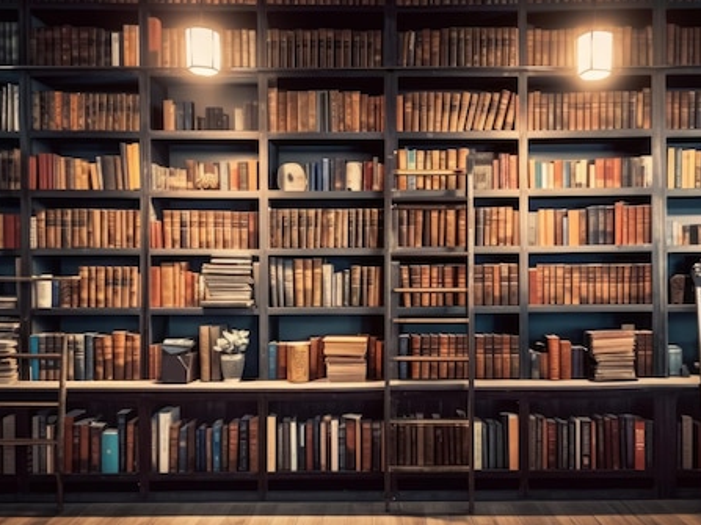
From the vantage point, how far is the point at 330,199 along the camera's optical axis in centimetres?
455

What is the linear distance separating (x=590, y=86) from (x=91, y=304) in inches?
137

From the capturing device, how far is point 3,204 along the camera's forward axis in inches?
182

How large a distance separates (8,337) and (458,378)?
2737 millimetres

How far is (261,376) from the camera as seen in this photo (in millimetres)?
4289

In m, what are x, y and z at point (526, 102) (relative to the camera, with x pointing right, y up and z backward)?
(1.08, 0.98, -4.18)

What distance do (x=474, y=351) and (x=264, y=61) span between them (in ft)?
7.12

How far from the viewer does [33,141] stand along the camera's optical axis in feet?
14.4

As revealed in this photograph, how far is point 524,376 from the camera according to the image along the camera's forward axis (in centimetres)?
421

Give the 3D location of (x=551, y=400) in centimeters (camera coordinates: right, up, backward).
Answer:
(126, -87, -425)

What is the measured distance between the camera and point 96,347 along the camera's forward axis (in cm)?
429

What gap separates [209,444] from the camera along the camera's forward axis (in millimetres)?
4157

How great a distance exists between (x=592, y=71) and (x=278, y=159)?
81.3 inches

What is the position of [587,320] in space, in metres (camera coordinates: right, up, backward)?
(1.61, -0.39, -4.60)

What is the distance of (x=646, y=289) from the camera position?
4.14 m

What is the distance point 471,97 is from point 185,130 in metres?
1.78

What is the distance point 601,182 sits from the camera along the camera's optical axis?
4.20 metres

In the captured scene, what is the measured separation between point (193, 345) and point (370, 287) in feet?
3.74
